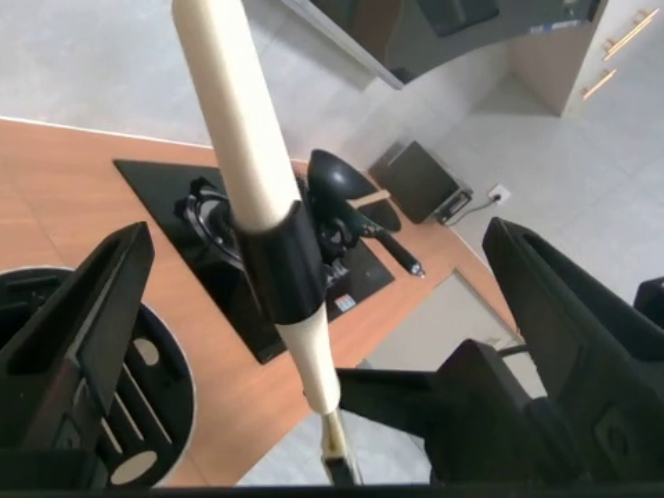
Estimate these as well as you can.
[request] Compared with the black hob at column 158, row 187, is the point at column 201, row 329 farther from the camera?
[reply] No.
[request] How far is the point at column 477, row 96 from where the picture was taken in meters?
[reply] Roughly 2.03 m.
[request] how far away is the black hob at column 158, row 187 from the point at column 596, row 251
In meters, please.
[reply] Roughly 1.85 m.
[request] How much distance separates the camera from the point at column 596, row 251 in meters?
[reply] Roughly 1.96 m.
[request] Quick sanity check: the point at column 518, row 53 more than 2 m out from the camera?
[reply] No.
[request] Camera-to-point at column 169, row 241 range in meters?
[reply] Roughly 0.68 m.
